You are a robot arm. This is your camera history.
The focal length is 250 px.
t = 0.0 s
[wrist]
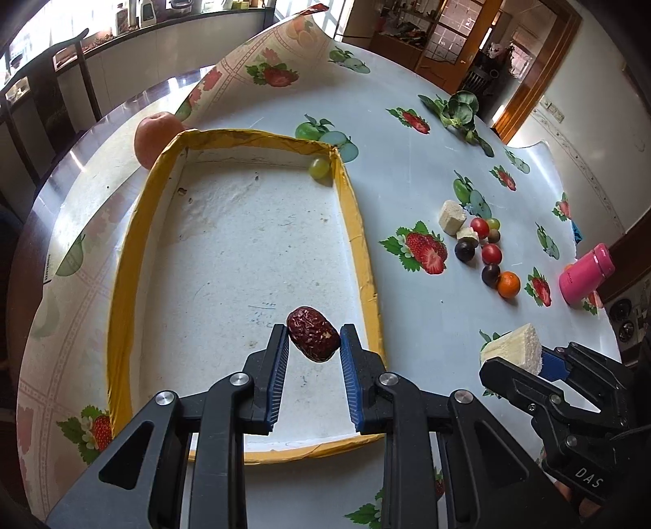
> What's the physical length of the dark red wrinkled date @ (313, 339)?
0.029 m
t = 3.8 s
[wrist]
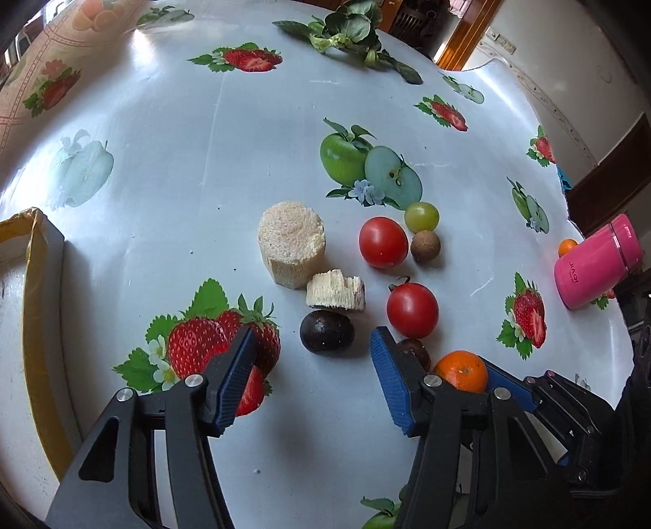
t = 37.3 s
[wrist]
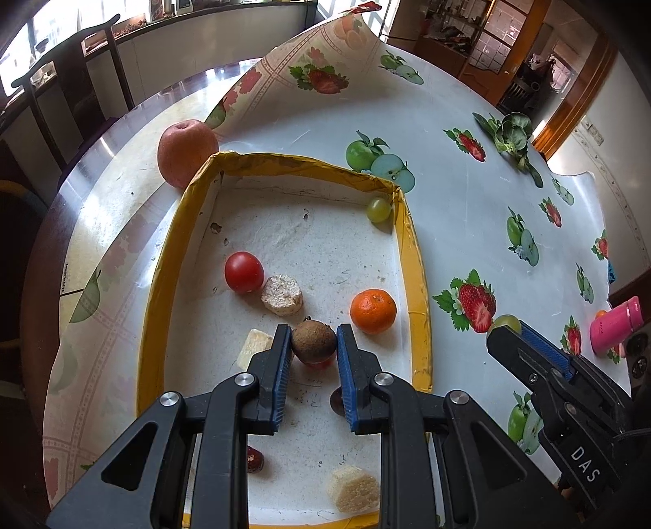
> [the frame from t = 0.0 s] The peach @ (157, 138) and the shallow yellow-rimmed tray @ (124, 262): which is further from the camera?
The peach
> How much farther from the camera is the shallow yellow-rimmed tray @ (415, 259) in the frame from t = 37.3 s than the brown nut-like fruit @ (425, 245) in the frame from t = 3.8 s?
0.042 m
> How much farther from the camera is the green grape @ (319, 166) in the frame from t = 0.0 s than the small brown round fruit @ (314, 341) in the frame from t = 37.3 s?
0.158 m
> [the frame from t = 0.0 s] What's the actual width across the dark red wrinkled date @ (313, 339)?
0.020 m
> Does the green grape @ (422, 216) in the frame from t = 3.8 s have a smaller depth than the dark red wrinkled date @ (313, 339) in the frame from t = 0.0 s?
No
